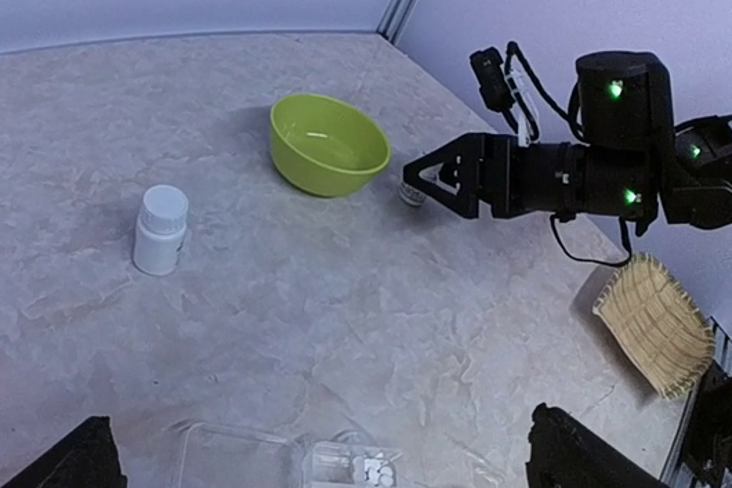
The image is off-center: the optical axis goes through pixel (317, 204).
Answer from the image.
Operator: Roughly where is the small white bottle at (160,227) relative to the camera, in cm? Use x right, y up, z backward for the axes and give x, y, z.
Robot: (-9.6, -1.4, -28.7)
